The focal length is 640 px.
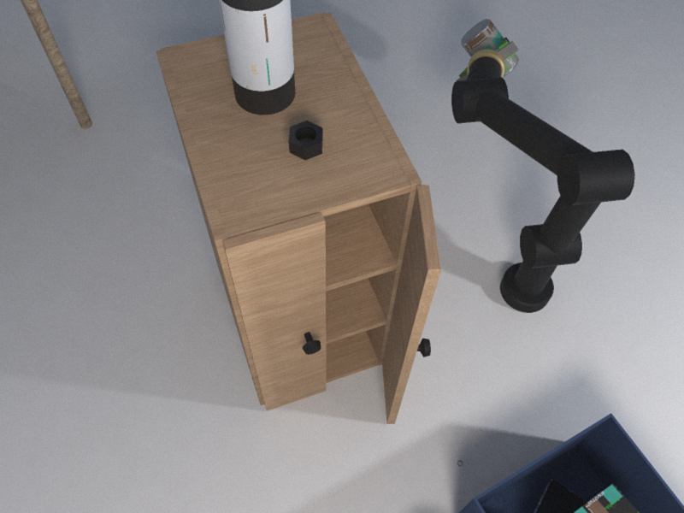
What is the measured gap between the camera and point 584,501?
106.9 centimetres

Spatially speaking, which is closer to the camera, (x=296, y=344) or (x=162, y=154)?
(x=296, y=344)

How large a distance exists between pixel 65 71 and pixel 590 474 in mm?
1291

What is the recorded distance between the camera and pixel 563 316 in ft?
4.140

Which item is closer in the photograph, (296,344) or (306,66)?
(306,66)

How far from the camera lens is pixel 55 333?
48.15 inches

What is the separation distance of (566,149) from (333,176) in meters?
0.427

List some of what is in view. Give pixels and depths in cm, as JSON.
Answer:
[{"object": "nut", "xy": [305, 132], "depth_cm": 75.8}]

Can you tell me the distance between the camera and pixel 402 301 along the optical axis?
0.889 m

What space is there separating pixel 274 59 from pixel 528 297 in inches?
29.46

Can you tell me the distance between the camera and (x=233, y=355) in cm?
120.6

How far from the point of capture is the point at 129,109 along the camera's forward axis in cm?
152.5

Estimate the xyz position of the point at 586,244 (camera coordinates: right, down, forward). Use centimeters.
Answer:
(51.4, -2.4, 135.1)

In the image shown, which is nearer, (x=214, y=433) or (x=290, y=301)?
(x=290, y=301)

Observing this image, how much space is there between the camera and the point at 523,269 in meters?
1.202

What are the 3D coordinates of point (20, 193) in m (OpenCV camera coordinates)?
(-0.697, -0.136, 1.392)

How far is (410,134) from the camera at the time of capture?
150.2 cm

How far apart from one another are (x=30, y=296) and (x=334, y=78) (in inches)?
31.88
